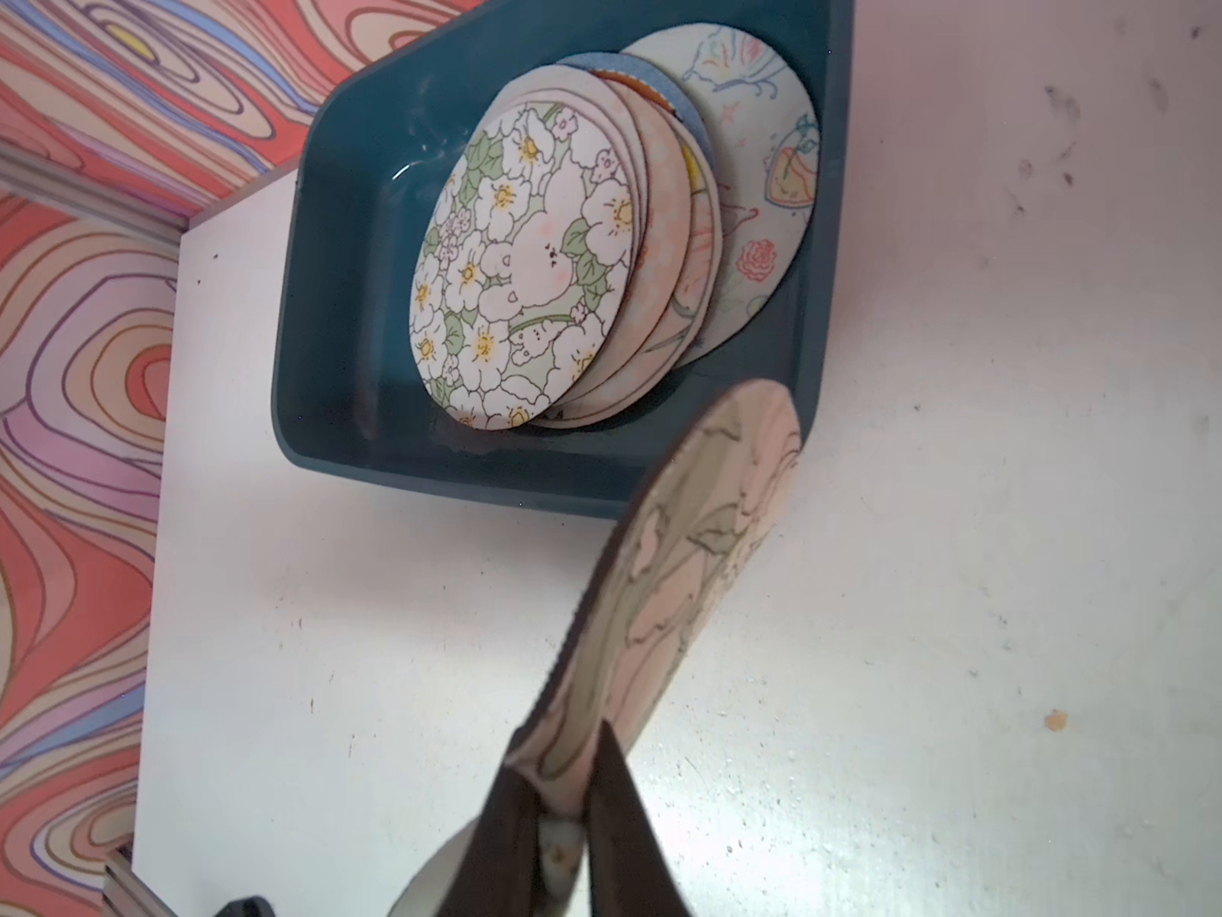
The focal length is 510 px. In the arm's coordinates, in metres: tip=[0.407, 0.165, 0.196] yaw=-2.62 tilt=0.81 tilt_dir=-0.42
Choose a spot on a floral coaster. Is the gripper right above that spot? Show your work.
Floral coaster: at (528, 240)
Going straight down, the gripper lands at: (768, 626)
Gap right in the picture ≈ -0.116 m
Gap up in the picture ≈ 0.201 m
Picture right, in the arm's axes = (cos(yaw), sin(yaw)) = (cos(-2.62), sin(-2.62)) = (-0.867, -0.498)
Picture up, in the arm's axes = (-sin(yaw), cos(yaw)) = (0.498, -0.867)
Move = gap right × picture right + gap up × picture up = -0.116 × (-0.867, -0.498) + 0.201 × (0.498, -0.867) = (0.201, -0.116) m
New position = tip + move = (0.407, 0.165) + (0.201, -0.116) = (0.608, 0.049) m
Distance to move = √(0.201² + (-0.116)²) = 0.232 m
Lined up (within 0.02 m)? 0.232 ≥ 0.02, so no
